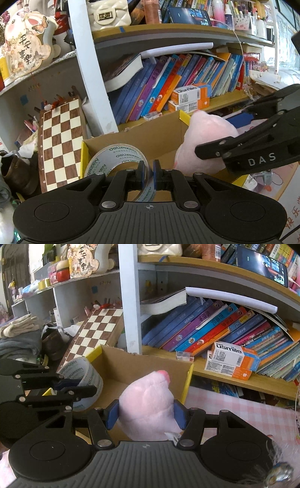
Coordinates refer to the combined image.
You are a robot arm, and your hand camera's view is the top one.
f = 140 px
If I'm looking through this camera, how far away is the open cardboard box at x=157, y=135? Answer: I'd estimate 33.0cm.
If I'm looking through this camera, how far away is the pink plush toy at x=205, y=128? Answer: I'd estimate 15.3cm.
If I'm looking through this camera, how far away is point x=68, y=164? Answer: I'd estimate 26.8cm.
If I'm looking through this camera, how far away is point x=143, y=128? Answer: I'd estimate 30.8cm.
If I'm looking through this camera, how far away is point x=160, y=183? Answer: I'd estimate 9.5cm.
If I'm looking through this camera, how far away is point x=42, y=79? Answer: I'd estimate 43.7cm.
